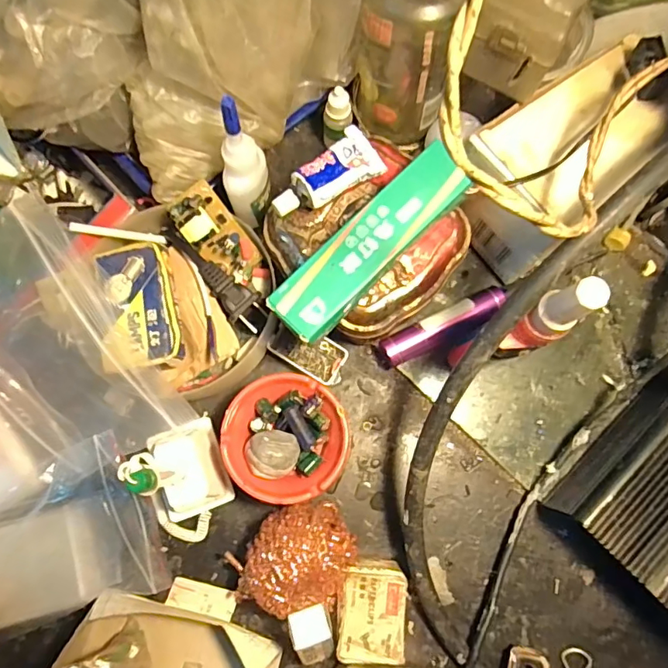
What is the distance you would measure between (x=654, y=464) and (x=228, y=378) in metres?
0.27

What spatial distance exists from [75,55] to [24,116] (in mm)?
61

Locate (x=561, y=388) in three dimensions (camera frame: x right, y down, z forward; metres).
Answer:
(0.163, 0.039, 0.366)

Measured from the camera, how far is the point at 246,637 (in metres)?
0.31

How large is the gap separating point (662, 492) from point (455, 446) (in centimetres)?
12.4

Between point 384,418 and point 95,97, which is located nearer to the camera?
point 95,97

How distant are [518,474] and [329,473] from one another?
0.454ft

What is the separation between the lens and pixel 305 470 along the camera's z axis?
12.75 inches

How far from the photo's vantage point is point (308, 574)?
11.45 inches

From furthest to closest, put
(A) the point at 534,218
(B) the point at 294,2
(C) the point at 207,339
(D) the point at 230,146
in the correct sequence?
1. (C) the point at 207,339
2. (D) the point at 230,146
3. (B) the point at 294,2
4. (A) the point at 534,218

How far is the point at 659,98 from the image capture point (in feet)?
1.00

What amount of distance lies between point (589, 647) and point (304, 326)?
0.28 m

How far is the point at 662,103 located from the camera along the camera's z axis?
0.31 m

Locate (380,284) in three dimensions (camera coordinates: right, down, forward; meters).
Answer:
(0.029, -0.031, 0.319)

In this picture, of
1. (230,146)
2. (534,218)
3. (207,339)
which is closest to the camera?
(534,218)

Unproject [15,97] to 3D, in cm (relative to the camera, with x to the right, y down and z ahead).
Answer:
(-17.8, -13.2, 28.5)

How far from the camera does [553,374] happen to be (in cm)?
36.8

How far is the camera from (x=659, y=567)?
29.2cm

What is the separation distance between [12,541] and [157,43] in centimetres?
30.8

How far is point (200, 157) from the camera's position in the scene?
1.089ft

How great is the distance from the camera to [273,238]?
0.33m

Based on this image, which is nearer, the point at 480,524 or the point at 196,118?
the point at 196,118

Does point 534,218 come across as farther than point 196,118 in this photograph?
No
